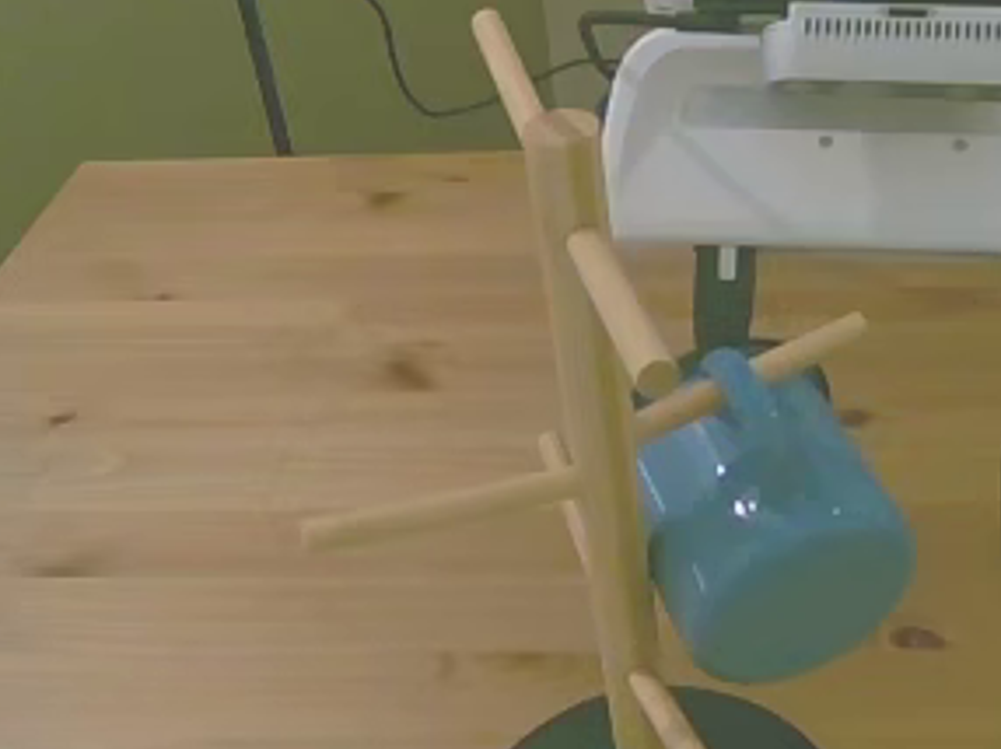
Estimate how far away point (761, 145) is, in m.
0.468
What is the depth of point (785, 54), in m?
0.471
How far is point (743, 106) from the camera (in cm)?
47.3
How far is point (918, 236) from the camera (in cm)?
49.0
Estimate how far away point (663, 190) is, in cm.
46.6
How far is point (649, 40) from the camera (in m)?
0.468
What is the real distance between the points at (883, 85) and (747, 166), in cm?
5.5
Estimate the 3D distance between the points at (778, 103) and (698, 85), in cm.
2.8
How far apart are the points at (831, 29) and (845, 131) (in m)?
0.036
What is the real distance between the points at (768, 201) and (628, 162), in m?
0.049
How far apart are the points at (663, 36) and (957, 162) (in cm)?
10.8
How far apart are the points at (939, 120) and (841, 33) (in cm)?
4.4
